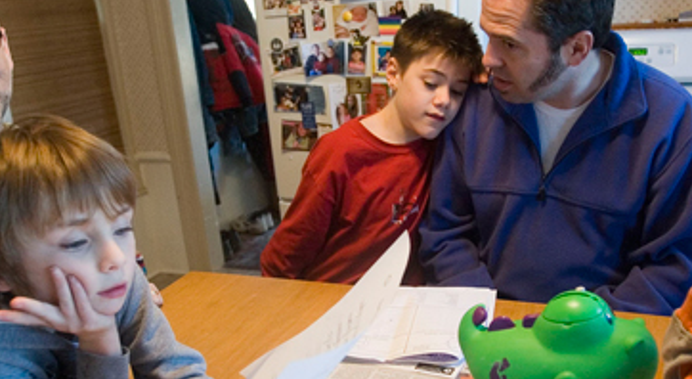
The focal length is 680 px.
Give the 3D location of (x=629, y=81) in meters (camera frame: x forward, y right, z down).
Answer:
(1.36, 0.56, -0.21)

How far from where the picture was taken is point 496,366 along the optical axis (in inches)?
30.0

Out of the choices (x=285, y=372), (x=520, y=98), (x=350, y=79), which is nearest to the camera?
(x=285, y=372)

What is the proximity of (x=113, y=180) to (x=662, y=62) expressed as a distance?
7.24 feet

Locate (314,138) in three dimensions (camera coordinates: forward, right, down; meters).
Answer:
(2.56, -0.12, -0.19)

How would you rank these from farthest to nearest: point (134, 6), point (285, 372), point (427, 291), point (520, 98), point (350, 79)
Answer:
point (134, 6) > point (350, 79) > point (520, 98) > point (427, 291) > point (285, 372)

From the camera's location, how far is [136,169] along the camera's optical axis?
3.32m

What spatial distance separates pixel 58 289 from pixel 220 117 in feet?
9.85

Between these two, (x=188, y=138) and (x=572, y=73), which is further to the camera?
(x=188, y=138)

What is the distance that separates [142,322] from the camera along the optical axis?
2.93ft

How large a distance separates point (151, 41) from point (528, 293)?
88.7 inches

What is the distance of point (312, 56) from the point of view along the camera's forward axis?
8.00 ft

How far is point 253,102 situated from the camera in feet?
12.0

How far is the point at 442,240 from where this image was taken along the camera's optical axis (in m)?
1.47

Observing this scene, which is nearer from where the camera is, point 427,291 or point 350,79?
point 427,291

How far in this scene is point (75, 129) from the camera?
0.78 meters

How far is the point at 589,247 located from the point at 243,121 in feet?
8.58

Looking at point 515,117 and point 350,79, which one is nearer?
point 515,117

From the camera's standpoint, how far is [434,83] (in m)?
1.47

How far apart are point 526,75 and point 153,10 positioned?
6.85ft

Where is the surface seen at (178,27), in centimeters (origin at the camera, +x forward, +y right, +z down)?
(299, -73, -70)

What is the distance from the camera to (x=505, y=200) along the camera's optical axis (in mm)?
1407

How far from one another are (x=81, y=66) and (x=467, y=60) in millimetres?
2150
